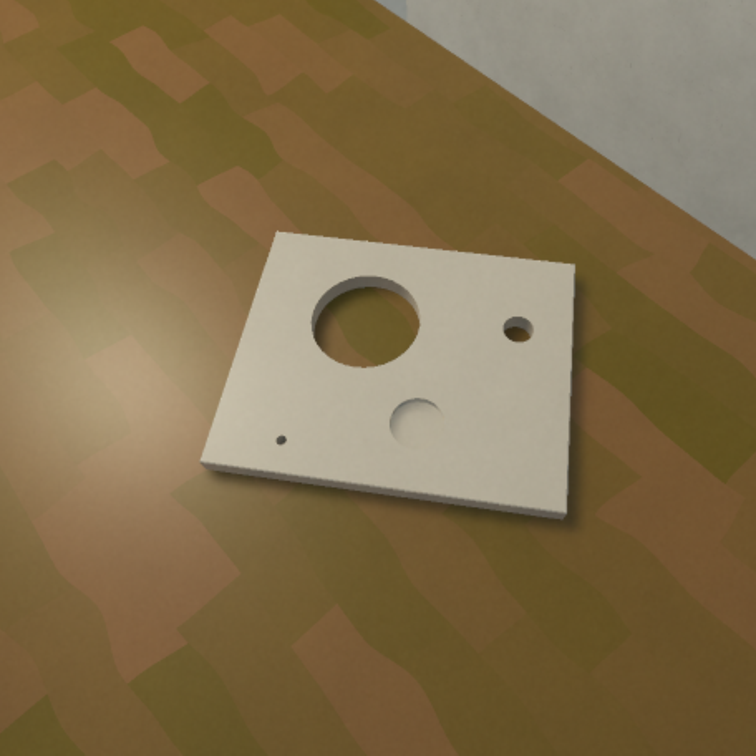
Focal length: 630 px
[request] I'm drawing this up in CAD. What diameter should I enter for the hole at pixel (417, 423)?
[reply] 0.024 meters
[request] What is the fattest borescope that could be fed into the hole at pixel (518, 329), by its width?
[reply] 0.014 meters
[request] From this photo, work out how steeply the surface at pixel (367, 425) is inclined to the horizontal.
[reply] 0 degrees
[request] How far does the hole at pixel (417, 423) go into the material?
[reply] 0.003 meters
